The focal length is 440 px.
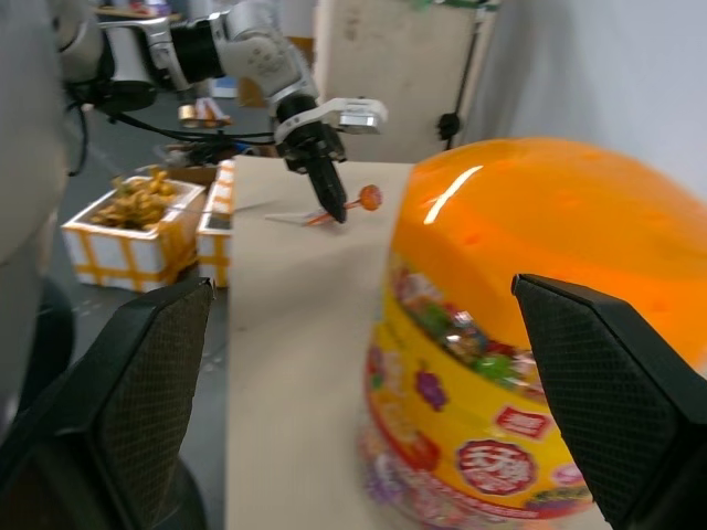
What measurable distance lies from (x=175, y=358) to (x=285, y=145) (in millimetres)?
416

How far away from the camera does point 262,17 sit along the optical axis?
16.12 inches

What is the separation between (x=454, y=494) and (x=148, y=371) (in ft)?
0.644

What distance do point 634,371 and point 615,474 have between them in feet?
0.058

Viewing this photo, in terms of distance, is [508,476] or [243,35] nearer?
[508,476]

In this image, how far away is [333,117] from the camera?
453mm

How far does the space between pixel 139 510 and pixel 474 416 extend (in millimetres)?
152

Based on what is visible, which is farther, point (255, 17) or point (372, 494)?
point (255, 17)

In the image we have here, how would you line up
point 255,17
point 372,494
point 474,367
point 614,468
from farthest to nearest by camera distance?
point 255,17
point 372,494
point 474,367
point 614,468

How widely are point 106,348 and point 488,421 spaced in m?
0.161

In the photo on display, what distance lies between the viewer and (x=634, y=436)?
2.48 inches

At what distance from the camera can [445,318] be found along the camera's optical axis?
7.05 inches

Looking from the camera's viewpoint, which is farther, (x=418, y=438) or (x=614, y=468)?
(x=418, y=438)

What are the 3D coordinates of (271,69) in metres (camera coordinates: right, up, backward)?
(-0.077, 0.199, -0.436)

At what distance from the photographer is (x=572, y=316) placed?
0.261ft

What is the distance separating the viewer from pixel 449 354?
0.182 metres

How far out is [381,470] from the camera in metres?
0.259

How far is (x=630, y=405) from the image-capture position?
64 mm

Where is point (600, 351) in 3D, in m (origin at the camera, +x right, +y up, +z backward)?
(0.042, -0.014, -0.071)

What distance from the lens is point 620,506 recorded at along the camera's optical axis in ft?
0.218

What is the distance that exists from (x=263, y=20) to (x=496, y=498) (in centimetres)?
43.0

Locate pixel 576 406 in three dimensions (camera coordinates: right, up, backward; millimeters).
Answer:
(42, -26, -78)

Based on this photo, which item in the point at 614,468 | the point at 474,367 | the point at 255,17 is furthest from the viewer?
the point at 255,17
